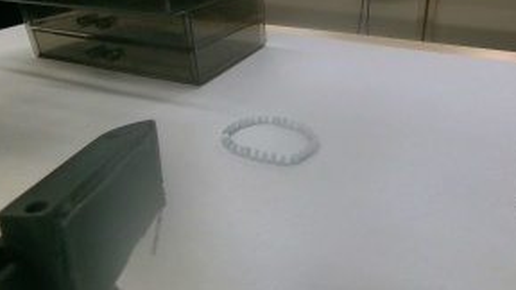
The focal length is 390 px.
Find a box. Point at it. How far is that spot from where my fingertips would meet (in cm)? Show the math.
Where the fingertips would meet: pixel (336, 131), depth: about 11.2 cm
Box: pixel (137, 17), depth: about 36.0 cm
Forward = object depth - fingertip depth = 36.0 - 11.2 = 24.8 cm
Right of the fingertips: about -16.6 cm
Down from the fingertips: about -9.2 cm
Total distance = sqrt(forward^2 + right^2 + down^2) = sqrt(24.8^2 + (-16.6)^2 + (-9.2)^2) = 31.2 cm
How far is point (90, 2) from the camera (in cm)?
37.3
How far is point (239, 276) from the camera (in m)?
0.176
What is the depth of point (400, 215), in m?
0.209
